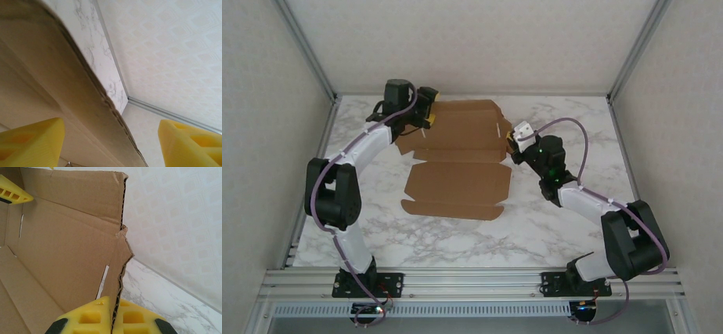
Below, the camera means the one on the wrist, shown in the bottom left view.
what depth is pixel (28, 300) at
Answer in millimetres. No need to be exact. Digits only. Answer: 256
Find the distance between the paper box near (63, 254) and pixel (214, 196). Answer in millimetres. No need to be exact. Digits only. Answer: 368
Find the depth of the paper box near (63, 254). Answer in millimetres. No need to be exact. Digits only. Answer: 212
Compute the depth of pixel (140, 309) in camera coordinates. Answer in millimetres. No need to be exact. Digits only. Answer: 73
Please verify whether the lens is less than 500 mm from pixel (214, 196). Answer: yes
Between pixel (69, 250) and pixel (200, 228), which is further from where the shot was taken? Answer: pixel (200, 228)
